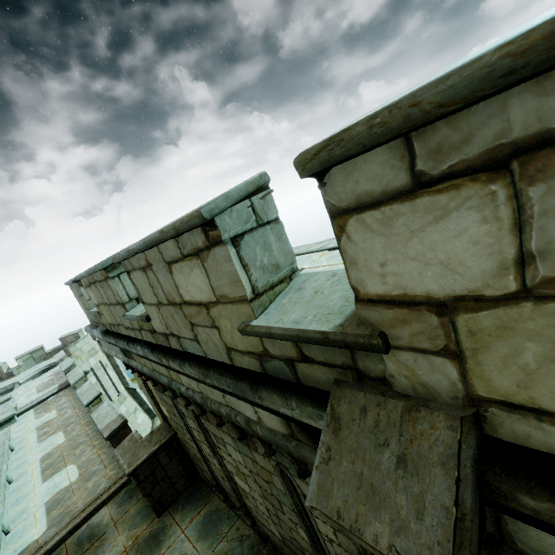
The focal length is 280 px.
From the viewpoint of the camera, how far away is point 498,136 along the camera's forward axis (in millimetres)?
692

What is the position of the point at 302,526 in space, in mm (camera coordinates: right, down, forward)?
(323, 3255, 3623)

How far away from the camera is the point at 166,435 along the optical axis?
6945 mm

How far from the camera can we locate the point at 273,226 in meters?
2.01

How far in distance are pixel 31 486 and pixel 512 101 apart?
15.5 metres

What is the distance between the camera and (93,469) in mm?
9609

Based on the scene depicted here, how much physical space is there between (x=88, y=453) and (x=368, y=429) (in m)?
13.5

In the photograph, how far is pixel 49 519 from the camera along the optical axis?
8.18 m

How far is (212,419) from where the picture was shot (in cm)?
428

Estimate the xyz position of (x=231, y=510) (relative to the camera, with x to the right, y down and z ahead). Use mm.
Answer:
(-1033, 5182, 6176)

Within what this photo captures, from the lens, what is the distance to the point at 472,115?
28.1 inches

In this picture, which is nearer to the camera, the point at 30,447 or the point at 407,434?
the point at 407,434

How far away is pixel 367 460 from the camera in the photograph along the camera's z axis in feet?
3.92

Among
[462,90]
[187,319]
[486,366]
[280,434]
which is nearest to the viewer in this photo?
[462,90]

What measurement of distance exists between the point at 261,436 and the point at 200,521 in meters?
5.61

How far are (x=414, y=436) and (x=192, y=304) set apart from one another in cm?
185

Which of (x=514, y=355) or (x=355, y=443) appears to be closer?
(x=514, y=355)

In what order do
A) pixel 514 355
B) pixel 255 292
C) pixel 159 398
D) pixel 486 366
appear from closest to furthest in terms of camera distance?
1. pixel 514 355
2. pixel 486 366
3. pixel 255 292
4. pixel 159 398

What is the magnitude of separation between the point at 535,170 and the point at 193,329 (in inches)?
98.9

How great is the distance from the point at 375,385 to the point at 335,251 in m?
3.94

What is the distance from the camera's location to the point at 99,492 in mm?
7953

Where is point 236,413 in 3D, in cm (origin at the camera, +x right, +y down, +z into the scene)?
(-42, 138, 282)
